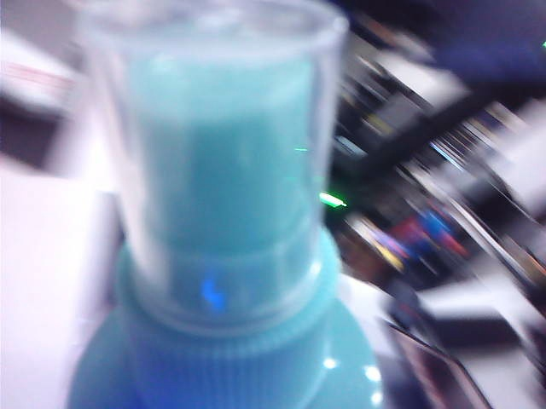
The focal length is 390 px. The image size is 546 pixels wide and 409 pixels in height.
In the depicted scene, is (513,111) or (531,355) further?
(531,355)

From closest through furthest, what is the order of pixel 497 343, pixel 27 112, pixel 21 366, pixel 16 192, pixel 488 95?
pixel 21 366 → pixel 16 192 → pixel 27 112 → pixel 488 95 → pixel 497 343

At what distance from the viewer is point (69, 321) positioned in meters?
0.235

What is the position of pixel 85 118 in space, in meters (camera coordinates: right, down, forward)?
(-0.200, -0.090, 0.400)

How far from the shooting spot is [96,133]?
15.56 inches

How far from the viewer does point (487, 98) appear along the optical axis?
0.393 m

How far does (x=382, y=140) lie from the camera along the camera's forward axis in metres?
0.400

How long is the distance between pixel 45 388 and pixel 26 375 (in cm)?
1.2

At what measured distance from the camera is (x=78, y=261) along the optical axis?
0.893 feet

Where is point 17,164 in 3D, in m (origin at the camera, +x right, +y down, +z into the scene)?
(-0.199, -0.031, 0.295)

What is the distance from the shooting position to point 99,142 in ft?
1.269

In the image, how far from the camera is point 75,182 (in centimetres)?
32.5

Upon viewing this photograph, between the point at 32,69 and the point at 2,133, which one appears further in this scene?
the point at 32,69

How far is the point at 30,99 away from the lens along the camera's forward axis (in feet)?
1.100

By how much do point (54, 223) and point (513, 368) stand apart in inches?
26.79

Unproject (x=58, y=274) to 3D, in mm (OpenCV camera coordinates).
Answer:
(-144, 45, 253)

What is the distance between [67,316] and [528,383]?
0.667 m

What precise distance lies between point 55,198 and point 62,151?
6.3cm

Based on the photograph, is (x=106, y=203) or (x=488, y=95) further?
(x=488, y=95)

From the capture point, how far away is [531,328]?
730 millimetres

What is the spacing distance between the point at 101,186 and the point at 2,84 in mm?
113

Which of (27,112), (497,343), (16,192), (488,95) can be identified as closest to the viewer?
(16,192)

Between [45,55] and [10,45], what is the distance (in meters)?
0.037
